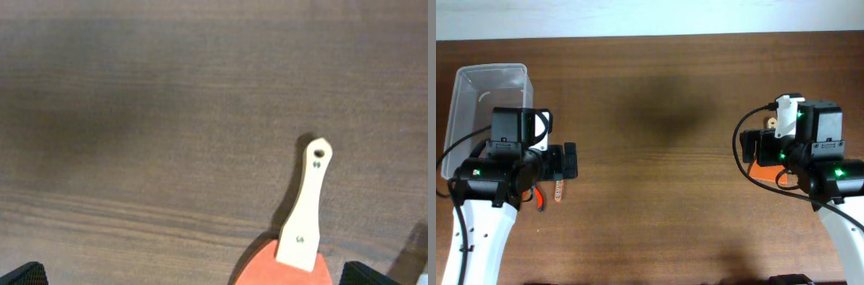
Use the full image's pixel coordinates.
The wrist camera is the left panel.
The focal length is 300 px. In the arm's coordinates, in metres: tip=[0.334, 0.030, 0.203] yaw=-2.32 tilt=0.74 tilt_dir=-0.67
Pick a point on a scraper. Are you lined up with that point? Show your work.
Scraper: at (299, 246)
Where the gripper would land if lowered vertically: (205, 267)
Offset right in the picture ≈ 0.088 m
Offset up in the picture ≈ 0.020 m
Picture right, in the arm's axes = (cos(yaw), sin(yaw)) = (cos(-2.32), sin(-2.32)) = (-0.681, -0.732)
Picture up, in the arm's axes = (-sin(yaw), cos(yaw)) = (0.732, -0.681)
Move = offset right × picture right + offset up × picture up = 0.088 × (-0.681, -0.732) + 0.020 × (0.732, -0.681) = (-0.045, -0.078) m
Target = tip + move = (0.334, 0.030) + (-0.045, -0.078) = (0.289, -0.048) m
Distance to move = √((-0.045)² + (-0.078)²) = 0.090 m
Lined up (within 0.02 m)? 0.090 ≥ 0.02, so no
